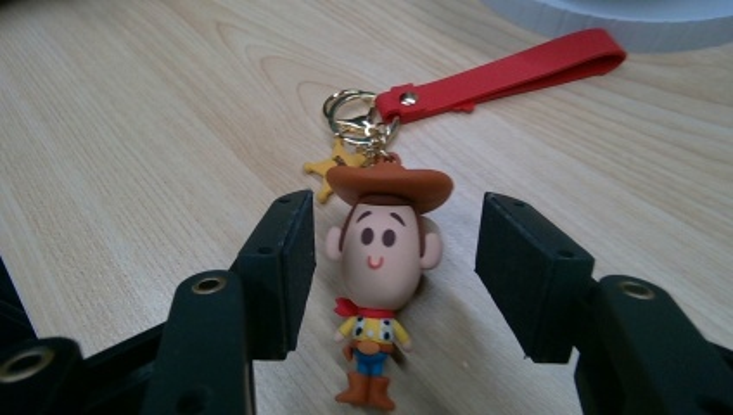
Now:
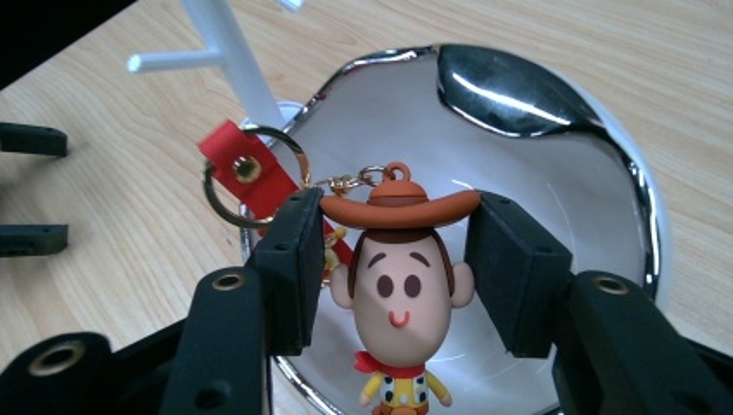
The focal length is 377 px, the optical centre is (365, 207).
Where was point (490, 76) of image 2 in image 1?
out of view
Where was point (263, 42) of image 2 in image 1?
out of view
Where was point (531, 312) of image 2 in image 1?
on the gripper
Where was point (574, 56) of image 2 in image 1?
out of view
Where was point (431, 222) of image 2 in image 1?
on the gripper
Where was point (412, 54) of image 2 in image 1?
out of view
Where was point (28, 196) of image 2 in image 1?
out of view
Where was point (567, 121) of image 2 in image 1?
out of view
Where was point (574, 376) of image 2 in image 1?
on the gripper
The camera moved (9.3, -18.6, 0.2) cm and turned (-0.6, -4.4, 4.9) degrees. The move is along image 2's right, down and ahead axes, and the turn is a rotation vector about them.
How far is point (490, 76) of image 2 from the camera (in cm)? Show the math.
Match in image 1: out of view, so can't triangulate
Depth ≈ 9.9 cm
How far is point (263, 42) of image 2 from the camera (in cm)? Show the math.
Match in image 1: out of view, so can't triangulate
Depth ≈ 33.0 cm
